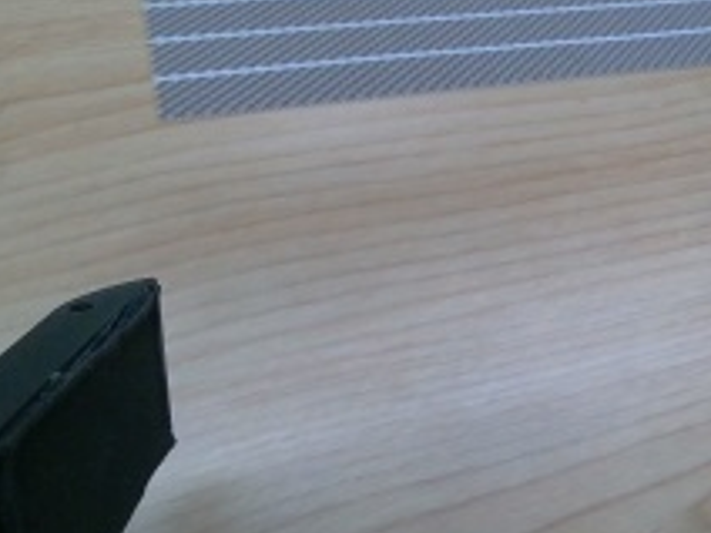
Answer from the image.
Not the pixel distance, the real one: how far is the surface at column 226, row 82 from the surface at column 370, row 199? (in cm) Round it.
5
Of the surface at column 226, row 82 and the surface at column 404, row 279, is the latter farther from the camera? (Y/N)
N
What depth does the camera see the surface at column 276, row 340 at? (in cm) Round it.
14
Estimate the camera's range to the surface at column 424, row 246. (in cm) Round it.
15
